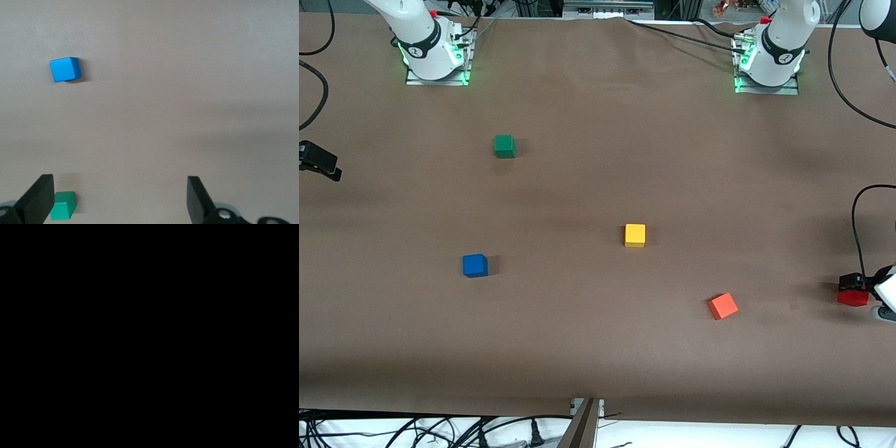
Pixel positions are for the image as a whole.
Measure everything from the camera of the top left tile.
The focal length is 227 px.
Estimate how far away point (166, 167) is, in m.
0.576
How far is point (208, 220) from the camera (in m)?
0.102
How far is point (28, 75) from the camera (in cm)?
55.4
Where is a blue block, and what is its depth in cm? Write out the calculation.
Pixel: (65, 69)
Endpoints: (51, 72), (80, 66)
Apparent span = sqrt((80 - 51)^2 + (72 - 66)^2) = 30 px
Actual span: about 6.6 cm
Distance from the camera = focal length * actual span / apparent span = 227 * 6.6 / 30 = 49.9 cm
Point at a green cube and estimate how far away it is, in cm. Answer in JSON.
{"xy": [62, 204], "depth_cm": 55.6}
